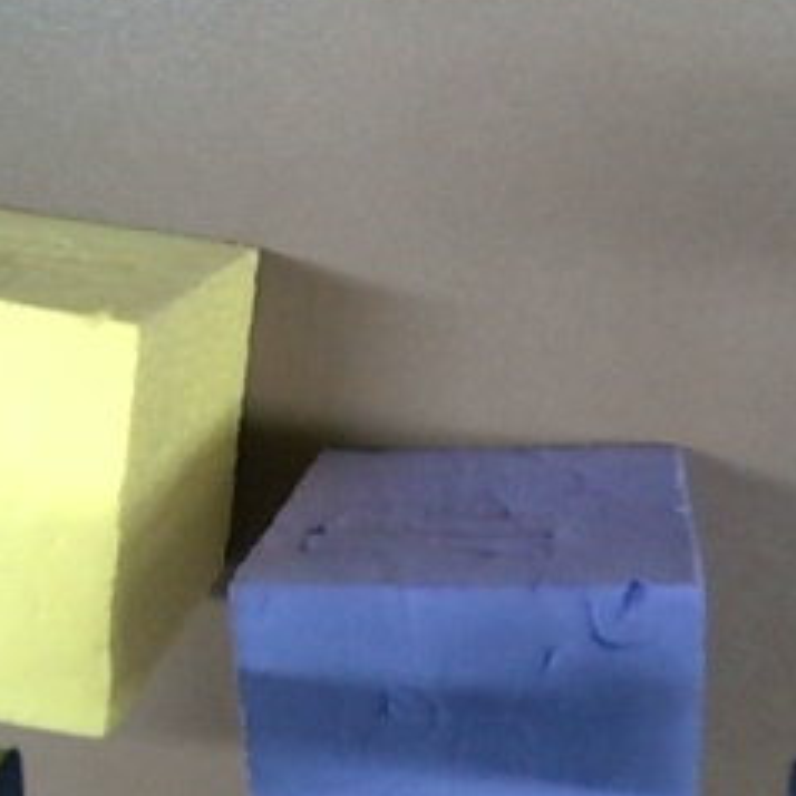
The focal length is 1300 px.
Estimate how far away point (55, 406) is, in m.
0.166
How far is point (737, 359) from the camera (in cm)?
21.7
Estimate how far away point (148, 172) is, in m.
0.218
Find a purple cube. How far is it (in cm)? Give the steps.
Location: (473, 707)
Opposite edges: (242, 715), (700, 715)
Span in the image = 700 - 242 = 458 px
Physical span: about 6.1 cm
Depth = focal length * physical span / span in the image = 1300 * 6.1 / 458 = 17.3 cm
